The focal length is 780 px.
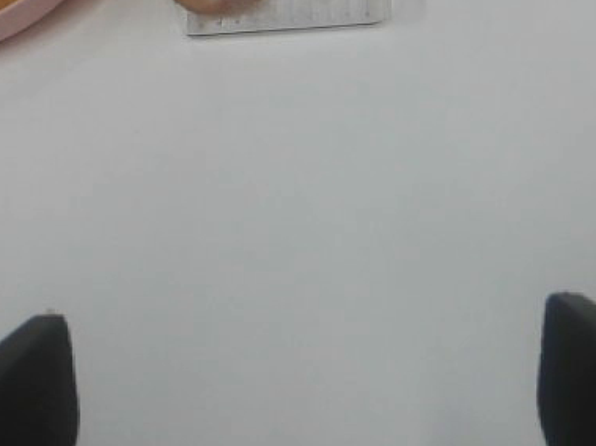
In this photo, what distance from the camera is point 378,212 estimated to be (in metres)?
0.38

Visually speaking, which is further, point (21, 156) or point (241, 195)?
point (21, 156)

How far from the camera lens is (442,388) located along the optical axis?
0.34 meters

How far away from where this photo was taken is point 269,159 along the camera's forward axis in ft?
1.32

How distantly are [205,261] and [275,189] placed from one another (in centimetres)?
5.1

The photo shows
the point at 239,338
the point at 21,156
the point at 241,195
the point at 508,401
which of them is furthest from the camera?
the point at 21,156

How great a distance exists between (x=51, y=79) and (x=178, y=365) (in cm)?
19.7

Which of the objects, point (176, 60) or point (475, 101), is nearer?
point (475, 101)

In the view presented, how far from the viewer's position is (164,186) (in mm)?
403

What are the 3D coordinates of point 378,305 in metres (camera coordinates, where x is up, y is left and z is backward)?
(-0.037, -0.036, -0.356)

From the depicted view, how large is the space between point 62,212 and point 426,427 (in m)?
0.21

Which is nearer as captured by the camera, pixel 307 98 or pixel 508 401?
pixel 508 401

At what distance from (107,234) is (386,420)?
0.16m

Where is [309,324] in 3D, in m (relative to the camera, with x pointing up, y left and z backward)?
(-0.045, -0.005, -0.356)

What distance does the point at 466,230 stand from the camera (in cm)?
36.9

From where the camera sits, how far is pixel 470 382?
0.33 metres

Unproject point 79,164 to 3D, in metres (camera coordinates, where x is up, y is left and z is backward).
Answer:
(0.031, 0.116, -0.417)

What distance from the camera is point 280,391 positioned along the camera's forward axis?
1.124ft

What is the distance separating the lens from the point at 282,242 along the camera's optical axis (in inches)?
14.89

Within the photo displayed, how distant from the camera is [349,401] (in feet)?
1.11

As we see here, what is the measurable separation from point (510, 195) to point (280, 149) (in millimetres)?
117

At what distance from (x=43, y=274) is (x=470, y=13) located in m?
0.27

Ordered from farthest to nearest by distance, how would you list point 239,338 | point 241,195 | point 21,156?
point 21,156, point 241,195, point 239,338
